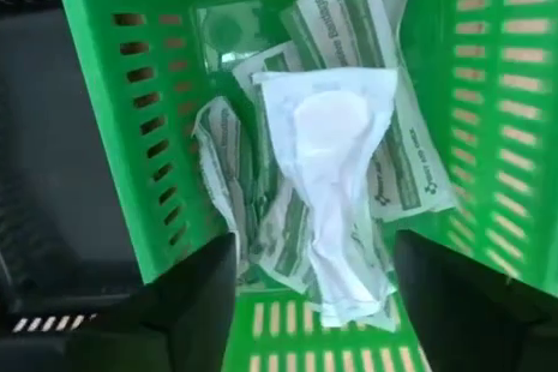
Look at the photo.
1. Along the approach axis only, how far from the fingertips to the long white wrapped packet at 330,185 (m)? Number only.
0.009
2. How far apart sideways are the gripper tips and the long white wrapped packet at 330,185, and in what direction (m)?
0.005 to the right
3. What vertical correction in the tool frame aligns the tool tip with the long white wrapped packet at 330,185 (m)?
0.014 up
